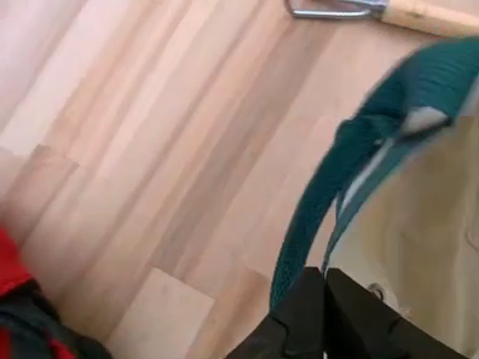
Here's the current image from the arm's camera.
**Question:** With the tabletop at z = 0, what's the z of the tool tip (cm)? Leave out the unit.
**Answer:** 12.4

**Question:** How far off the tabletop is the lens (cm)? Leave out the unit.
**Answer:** 23.3

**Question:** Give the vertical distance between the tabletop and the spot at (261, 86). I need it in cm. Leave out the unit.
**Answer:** 0.0

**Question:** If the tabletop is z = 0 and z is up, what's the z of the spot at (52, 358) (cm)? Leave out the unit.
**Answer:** 4.4

